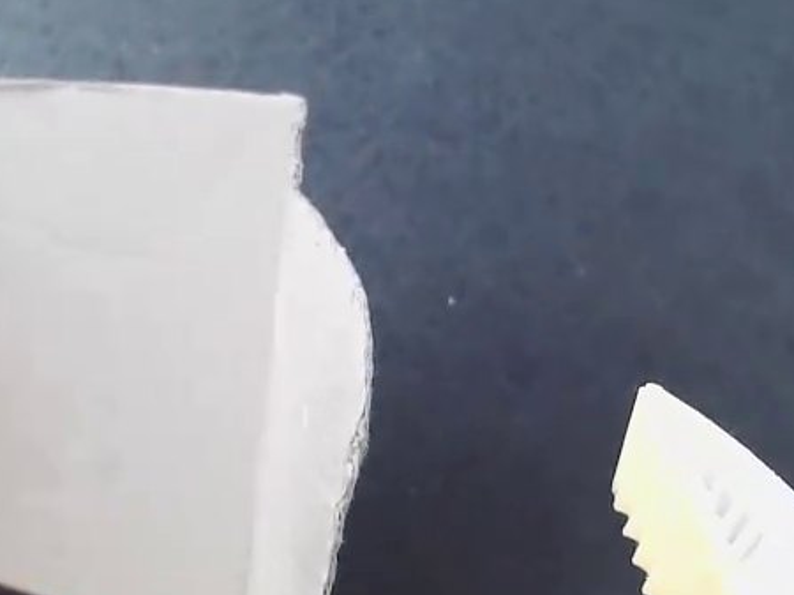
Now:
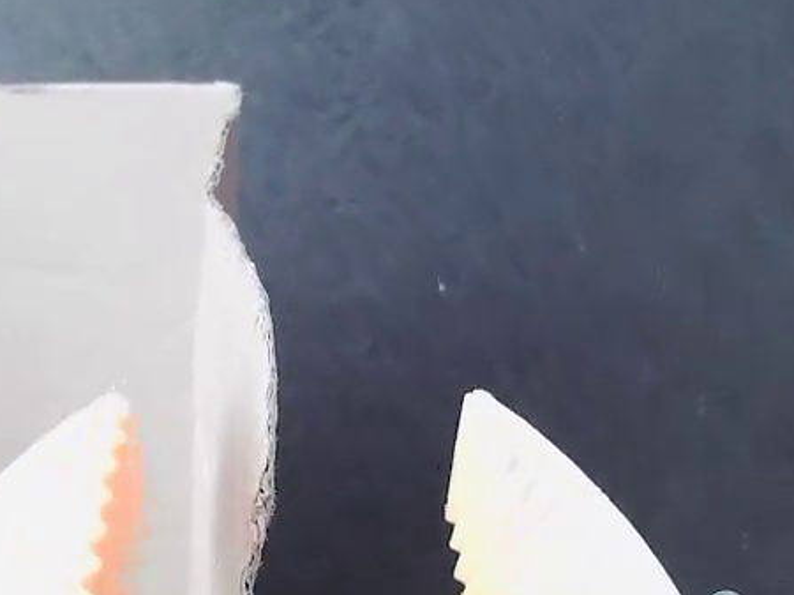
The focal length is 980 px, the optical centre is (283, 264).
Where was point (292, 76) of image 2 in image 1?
[317, 99]
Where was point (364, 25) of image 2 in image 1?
[388, 55]
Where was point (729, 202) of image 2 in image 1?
[720, 238]
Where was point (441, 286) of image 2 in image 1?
[451, 301]
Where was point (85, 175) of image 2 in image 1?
[158, 168]
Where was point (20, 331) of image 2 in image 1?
[82, 309]
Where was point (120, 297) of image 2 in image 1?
[184, 282]
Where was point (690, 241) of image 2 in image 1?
[682, 272]
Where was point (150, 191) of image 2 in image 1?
[220, 186]
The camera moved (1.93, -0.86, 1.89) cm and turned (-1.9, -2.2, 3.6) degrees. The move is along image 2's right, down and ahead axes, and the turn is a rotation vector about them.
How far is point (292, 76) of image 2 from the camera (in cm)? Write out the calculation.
Match in image 1: (317, 99)
Lens distortion: small
With the camera's turn undone = (317, 99) rotated by (1.9, 2.2, -3.6) degrees = (344, 62)
Parallax in x = 344 - 292 = 52 px
Pixels from centre = 344 - 283 = 61 px
Depth = (focal length * move right - pixels from centre * move ahead) / parallax = (980 * 1.93 - 61 * 1.89) / 52 = (1891.4 - 115.29) / 52 = 1776.11 / 52 = 34.2 cm
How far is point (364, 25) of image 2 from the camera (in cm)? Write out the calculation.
Match in image 1: (388, 55)
Lens distortion: too large to triangulate
Depth by eye ≈ 33.3 cm
